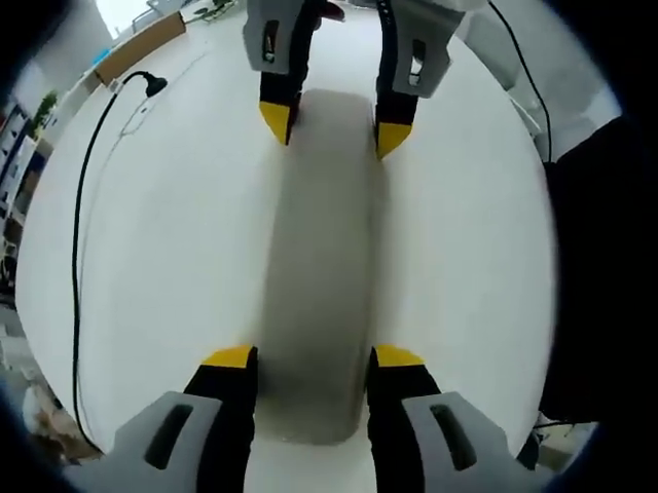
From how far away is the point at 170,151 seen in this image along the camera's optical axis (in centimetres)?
15.6

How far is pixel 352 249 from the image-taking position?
104 mm

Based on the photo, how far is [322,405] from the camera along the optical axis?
83 millimetres

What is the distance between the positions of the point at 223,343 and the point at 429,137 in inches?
9.25

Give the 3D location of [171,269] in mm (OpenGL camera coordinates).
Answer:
(-110, -14, -130)

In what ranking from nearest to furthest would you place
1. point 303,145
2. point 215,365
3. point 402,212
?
1. point 215,365
2. point 303,145
3. point 402,212

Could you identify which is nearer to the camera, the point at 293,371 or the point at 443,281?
the point at 293,371

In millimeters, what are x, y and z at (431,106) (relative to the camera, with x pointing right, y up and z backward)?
(119, 158, -179)

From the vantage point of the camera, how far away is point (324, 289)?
0.098 meters

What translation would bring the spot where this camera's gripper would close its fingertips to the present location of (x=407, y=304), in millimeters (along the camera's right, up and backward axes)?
(56, 16, -4)

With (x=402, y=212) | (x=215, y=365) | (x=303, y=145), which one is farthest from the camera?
(x=402, y=212)

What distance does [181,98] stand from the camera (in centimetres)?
17.9

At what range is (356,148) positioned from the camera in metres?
0.123

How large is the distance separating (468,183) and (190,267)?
0.759ft

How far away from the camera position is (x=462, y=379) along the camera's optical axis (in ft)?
0.375

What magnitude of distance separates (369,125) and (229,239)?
125 millimetres

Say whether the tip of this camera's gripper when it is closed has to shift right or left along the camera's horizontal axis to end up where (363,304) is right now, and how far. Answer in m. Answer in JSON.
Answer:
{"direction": "right", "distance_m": 0.021}

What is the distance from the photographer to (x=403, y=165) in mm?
153

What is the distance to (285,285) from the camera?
0.099 metres

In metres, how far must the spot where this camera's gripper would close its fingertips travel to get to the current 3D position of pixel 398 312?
0.051

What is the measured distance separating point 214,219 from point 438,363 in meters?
0.185

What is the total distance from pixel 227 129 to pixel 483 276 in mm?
247

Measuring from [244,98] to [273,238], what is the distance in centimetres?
17.3

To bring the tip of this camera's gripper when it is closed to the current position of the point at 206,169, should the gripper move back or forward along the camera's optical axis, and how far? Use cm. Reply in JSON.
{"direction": "forward", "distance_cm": 2.5}

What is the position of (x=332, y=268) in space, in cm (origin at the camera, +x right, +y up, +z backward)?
(0.4, -0.9, -10.1)

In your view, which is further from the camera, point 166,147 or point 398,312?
point 166,147
